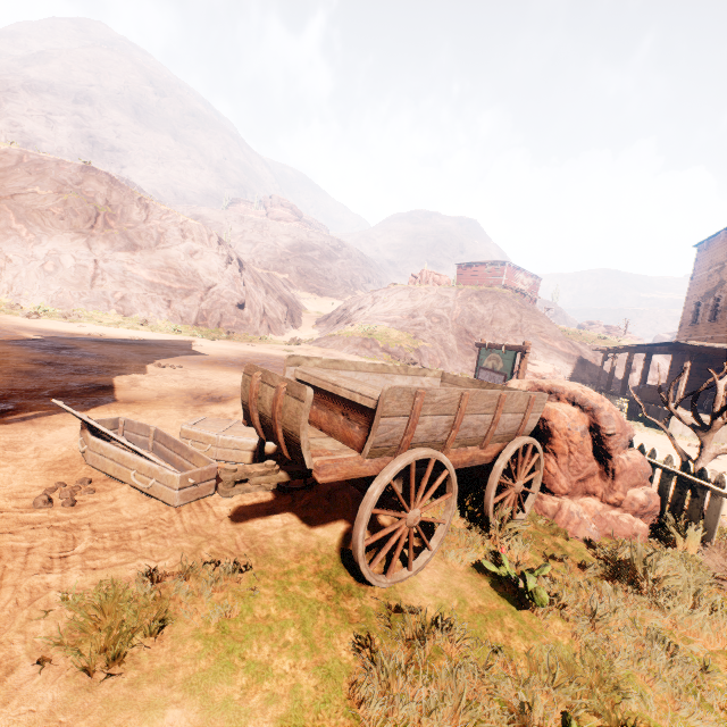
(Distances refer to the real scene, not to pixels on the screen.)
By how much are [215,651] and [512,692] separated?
1758mm

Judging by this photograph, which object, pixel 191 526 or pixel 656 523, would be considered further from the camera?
pixel 656 523

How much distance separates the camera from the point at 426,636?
2369mm

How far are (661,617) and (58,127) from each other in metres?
106

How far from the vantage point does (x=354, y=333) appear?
2814cm

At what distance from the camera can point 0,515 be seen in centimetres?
304

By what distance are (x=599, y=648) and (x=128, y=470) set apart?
4.42 metres

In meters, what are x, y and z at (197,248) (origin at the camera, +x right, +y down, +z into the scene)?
(-14.42, -9.99, 31.50)

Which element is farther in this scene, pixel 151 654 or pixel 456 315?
pixel 456 315

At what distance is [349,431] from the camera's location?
10.6 ft

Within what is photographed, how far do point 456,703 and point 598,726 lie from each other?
836 millimetres

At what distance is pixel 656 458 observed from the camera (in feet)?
17.3

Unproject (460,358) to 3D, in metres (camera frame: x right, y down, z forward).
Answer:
(7.56, -0.40, 28.28)

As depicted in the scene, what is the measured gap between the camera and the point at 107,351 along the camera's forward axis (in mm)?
12125

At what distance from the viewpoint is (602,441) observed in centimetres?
452

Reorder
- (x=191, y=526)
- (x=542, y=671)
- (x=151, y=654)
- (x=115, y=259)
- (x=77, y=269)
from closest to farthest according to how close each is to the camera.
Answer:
(x=151, y=654) < (x=542, y=671) < (x=191, y=526) < (x=77, y=269) < (x=115, y=259)

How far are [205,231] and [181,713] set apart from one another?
1468 inches

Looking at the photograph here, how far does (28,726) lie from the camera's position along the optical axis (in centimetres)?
163

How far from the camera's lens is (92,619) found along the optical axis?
7.06 feet

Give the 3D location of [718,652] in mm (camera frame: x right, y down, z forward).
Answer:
(2752, 2241, 2818)

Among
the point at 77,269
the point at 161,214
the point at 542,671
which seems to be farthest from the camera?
the point at 161,214

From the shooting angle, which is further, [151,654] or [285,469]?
[285,469]

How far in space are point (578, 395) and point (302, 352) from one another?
21316 mm
